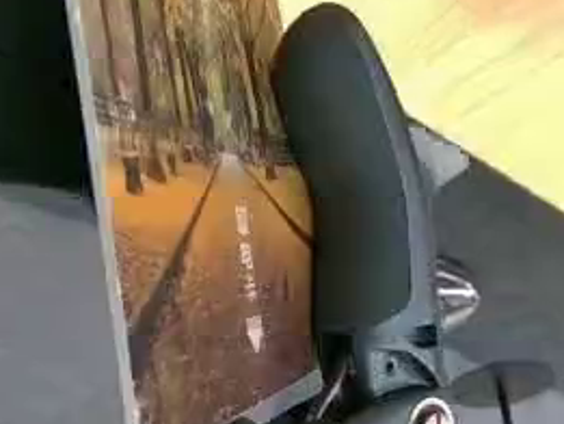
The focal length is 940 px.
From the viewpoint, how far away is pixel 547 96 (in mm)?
300

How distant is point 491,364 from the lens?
2.326m

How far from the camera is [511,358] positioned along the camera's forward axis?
2.302 metres

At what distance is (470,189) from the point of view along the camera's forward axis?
1695 millimetres

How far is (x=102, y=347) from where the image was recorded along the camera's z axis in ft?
6.970

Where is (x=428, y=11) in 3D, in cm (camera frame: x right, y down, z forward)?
(4.2, -5.7, 26.8)

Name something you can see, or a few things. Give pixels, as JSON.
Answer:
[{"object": "card", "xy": [178, 113]}]

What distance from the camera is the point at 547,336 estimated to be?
7.299ft

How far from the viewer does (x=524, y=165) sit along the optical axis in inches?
13.02

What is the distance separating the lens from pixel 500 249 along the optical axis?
1.883 m
